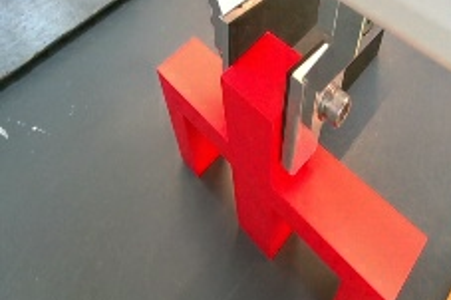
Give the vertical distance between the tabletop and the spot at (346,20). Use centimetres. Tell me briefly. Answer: Its height is 12.6 cm.
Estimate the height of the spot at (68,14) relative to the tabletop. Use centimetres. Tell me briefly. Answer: Its height is 1.5 cm.
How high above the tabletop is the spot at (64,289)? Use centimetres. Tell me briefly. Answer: It's 0.0 cm up.
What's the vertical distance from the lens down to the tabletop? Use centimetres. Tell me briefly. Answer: The camera is at 18.9 cm.
